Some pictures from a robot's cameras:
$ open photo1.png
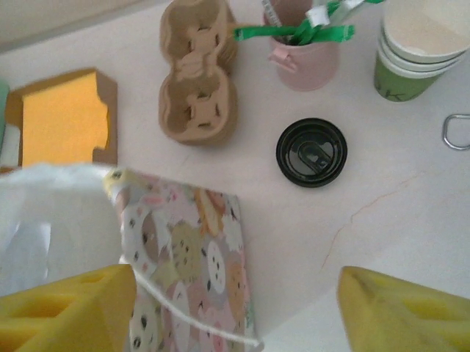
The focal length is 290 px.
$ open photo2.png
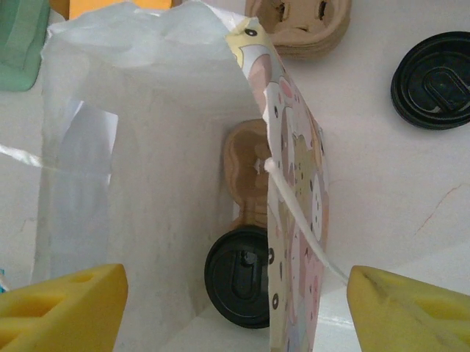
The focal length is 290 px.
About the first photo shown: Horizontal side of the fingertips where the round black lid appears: right
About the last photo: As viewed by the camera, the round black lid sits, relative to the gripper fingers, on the right.
